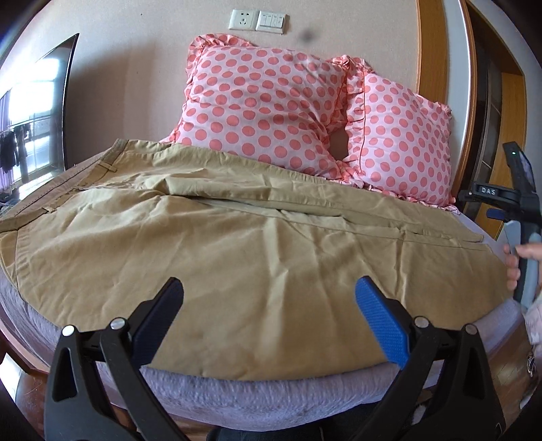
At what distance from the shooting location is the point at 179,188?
0.856ft

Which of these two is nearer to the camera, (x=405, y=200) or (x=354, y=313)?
(x=354, y=313)

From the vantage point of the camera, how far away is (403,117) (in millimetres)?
432

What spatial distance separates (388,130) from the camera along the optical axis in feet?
1.48

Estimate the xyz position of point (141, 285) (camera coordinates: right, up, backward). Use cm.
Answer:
(-10.1, -5.0, -13.4)

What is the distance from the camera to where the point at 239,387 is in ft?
0.29

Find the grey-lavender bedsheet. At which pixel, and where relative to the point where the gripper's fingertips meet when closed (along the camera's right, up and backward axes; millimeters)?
(257, 394), offset (-7, -60, 45)

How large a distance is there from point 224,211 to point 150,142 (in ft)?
1.01

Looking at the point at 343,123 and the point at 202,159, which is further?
the point at 343,123

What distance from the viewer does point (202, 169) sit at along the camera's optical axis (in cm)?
40.7

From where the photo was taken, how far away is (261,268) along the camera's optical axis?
0.18 m

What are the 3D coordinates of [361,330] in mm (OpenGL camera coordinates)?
(68, -81, -130)

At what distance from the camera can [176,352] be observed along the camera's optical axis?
96mm

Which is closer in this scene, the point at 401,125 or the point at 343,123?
the point at 401,125

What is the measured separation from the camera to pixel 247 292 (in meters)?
0.15

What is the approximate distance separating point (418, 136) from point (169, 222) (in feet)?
2.01

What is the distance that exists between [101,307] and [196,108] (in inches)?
18.23

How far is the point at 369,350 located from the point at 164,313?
0.429ft

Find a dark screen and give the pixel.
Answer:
(41, 112)
